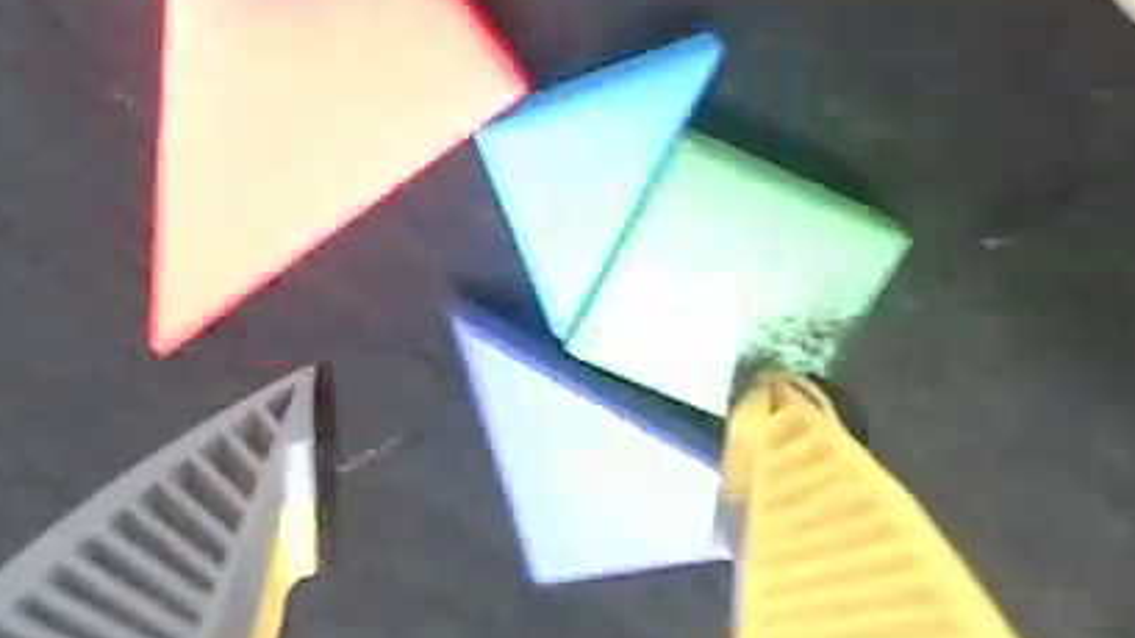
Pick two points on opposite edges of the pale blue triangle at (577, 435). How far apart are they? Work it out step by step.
Physical size ~ 2.6 cm
Edge pixels: (493, 460), (664, 410)
Size in pixels = sqrt((664 - 493)**2 + (460 - 410)**2) = 178 px
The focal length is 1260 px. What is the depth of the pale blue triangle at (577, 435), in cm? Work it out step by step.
Distance from the camera = focal length * physical size / size in pixels = 1260 * 2.6 / 178 = 18.4 cm
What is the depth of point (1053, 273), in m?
0.17
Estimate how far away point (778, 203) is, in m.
0.17
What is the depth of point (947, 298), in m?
0.18
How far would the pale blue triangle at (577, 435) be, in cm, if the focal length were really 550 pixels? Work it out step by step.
Distance from the camera = focal length * physical size / size in pixels = 550 * 2.6 / 178 = 8.0 cm
